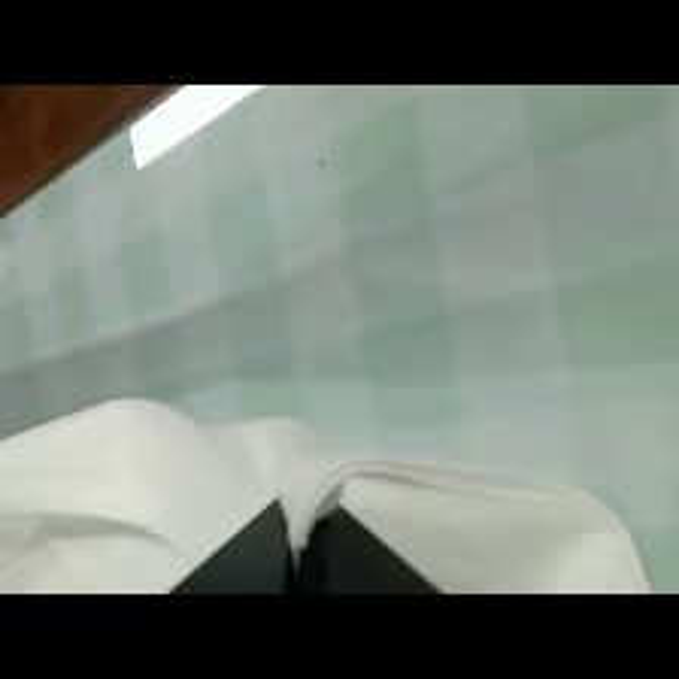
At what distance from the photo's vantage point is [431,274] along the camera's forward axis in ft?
0.808

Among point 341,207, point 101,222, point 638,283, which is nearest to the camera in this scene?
point 638,283

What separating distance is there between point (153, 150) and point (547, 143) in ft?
0.676

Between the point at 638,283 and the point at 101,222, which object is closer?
the point at 638,283

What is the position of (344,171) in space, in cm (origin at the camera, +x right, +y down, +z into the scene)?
(1.9, -8.0, 26.8)

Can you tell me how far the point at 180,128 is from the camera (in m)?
0.334

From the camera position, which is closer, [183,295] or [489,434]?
[489,434]

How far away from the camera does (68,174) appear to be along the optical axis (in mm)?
405

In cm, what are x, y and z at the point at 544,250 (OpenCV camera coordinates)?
(7.8, -4.0, 21.8)

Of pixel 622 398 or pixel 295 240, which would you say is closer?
pixel 622 398

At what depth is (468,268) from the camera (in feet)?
0.775

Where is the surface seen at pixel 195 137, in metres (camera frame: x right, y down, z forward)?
(-0.046, -0.113, 0.326)

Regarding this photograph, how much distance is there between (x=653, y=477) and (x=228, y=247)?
197 mm

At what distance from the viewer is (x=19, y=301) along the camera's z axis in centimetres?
46.2

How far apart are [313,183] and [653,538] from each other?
17.5 cm

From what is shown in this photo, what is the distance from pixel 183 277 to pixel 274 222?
0.219ft

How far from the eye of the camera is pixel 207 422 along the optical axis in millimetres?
343

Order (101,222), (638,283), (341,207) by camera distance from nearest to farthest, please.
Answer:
(638,283) → (341,207) → (101,222)

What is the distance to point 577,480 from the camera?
8.64 inches

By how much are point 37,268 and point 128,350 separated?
0.354 feet

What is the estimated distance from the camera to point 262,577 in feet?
0.451

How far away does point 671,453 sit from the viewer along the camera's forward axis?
0.198 metres

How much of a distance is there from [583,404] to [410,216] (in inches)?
3.50
